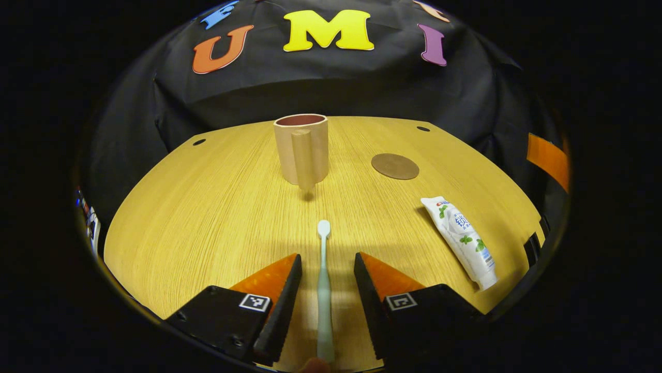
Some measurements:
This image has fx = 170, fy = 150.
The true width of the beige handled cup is 0.067 meters.
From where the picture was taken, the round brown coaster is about 0.272 meters away.
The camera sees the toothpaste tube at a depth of 0.132 meters.
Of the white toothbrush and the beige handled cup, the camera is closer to the white toothbrush.
